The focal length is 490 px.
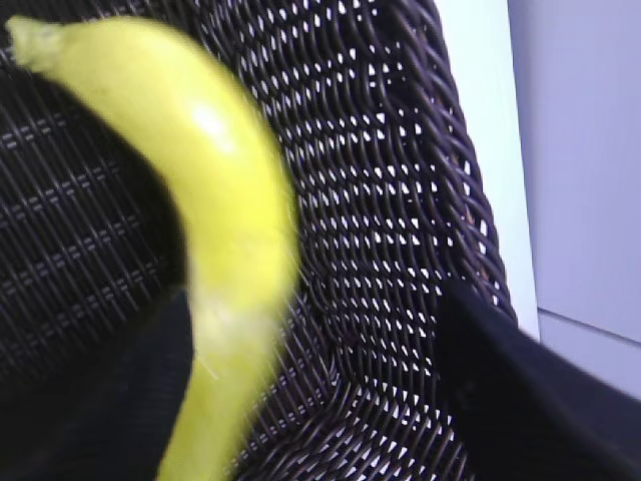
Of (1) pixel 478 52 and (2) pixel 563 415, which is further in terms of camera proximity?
(1) pixel 478 52

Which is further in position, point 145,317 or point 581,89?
point 581,89

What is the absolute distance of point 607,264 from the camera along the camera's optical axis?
1.354ft

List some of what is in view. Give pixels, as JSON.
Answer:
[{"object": "blurred banana", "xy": [220, 170]}]

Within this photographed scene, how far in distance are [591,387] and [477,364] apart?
2.4 cm

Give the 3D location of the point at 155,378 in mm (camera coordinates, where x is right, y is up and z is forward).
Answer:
(-33, -30, 97)

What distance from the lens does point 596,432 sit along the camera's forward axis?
6.4 centimetres

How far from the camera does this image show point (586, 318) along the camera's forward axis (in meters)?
0.445

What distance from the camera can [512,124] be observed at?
0.405m

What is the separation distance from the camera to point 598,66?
36.4 cm

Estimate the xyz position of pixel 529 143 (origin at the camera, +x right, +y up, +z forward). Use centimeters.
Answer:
(17.7, 6.7, 42.4)

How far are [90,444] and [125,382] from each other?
0.014m

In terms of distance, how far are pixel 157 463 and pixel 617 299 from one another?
1.391 ft

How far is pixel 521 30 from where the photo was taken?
39.5 cm

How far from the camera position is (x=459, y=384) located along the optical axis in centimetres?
10.7

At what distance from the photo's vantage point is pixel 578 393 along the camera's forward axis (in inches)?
2.93

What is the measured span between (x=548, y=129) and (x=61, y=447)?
42.4cm
